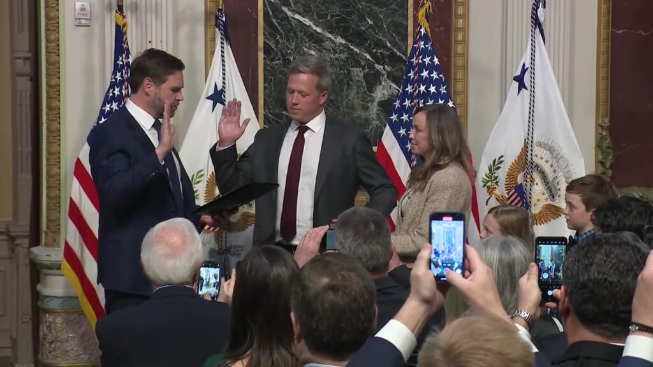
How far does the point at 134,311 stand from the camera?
2.79m

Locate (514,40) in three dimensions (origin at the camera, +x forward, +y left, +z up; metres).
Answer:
(5.91, -1.06, 0.81)

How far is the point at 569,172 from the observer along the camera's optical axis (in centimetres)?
547

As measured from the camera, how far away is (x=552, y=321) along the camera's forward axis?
10.1 feet

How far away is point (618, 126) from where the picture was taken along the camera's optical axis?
237 inches

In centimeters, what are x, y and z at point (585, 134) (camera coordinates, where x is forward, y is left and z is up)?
(598, -148, 28)

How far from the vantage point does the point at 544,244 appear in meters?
2.95

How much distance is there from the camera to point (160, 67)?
4.36 meters

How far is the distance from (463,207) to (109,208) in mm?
1464

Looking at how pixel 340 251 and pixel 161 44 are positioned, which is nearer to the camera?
pixel 340 251

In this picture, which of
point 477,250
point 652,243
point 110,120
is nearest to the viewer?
point 652,243

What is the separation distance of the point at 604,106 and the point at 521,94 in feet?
2.31

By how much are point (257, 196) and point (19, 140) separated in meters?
3.31

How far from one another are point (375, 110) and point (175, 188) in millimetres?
1908

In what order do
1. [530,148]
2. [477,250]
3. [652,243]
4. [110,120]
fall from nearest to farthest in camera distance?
[652,243]
[477,250]
[110,120]
[530,148]

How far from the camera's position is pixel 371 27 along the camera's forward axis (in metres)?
5.94

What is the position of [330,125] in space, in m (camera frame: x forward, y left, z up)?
(4.59, -0.02, 0.25)

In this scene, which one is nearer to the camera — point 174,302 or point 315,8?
point 174,302

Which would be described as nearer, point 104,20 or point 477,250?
point 477,250

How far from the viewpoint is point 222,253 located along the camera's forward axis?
5.43 meters

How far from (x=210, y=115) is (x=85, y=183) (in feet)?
2.39

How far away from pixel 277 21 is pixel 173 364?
3.41 m

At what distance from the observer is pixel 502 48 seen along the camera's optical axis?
234 inches
